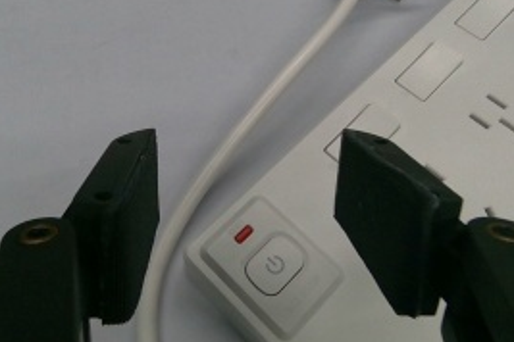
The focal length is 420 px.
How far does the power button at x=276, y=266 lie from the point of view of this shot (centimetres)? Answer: 12.9 centimetres
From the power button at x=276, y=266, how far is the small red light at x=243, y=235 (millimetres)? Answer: 14 millimetres
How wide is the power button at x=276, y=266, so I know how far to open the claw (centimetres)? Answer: 1.3 centimetres
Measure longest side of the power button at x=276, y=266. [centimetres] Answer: 1.9 centimetres
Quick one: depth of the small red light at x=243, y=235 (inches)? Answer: 5.3 inches
